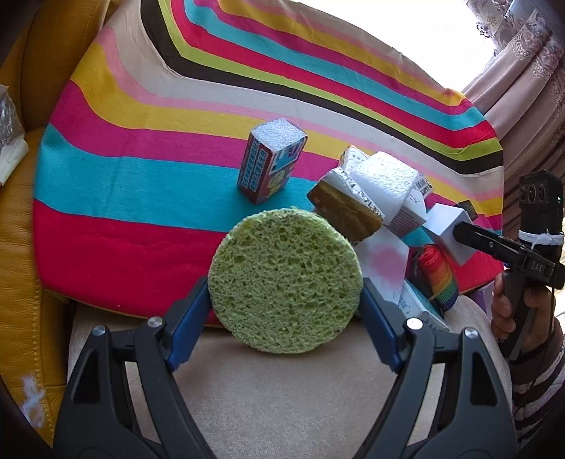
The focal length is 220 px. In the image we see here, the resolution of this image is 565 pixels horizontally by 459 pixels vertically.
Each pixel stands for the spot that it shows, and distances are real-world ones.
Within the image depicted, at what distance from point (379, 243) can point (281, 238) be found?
0.086m

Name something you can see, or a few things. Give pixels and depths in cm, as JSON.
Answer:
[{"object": "round green sponge", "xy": [286, 279], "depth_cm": 9.9}, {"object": "striped cloth", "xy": [141, 197], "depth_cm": 13.9}]

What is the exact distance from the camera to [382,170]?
0.511ft

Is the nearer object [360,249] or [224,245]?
[224,245]

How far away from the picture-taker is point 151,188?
145 mm

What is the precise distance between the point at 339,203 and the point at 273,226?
0.044 metres

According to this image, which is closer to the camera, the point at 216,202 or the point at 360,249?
the point at 360,249

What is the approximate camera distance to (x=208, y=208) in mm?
156

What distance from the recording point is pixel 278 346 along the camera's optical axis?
10.2cm

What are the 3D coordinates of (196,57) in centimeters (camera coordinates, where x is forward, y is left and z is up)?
(24.9, 13.9, 25.6)

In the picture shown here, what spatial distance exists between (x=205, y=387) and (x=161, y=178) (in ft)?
0.496

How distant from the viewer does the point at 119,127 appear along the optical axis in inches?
6.13

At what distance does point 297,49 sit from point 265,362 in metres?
0.533

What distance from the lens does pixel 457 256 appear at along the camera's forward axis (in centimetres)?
14.8

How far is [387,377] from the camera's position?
93mm

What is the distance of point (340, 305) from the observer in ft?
0.330

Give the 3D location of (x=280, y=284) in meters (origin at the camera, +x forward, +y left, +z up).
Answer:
(0.099, 0.002, -0.030)
